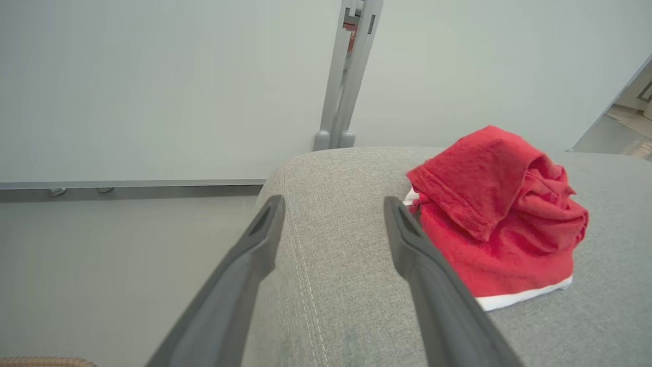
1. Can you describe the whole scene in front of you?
A crumpled red cloth with white edges lies on a grey fabric-covered surface, with my two dark gripper fingers in the foreground. Behind it are large white panels with grey metal frames, standing above a smooth grey floor.
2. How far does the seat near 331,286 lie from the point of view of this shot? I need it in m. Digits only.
0.208
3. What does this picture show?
It shows a rumpled red and white cloth resting on a grey upholstered surface, seen past the two fingers of a gripper.
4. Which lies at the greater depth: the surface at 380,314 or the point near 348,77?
point near 348,77
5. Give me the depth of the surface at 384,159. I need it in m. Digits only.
0.348
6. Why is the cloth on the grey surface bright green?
The cloth isn't green; it is red with some white at its edges.
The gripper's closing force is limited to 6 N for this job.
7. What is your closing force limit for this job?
My closing force limit is 6 N.
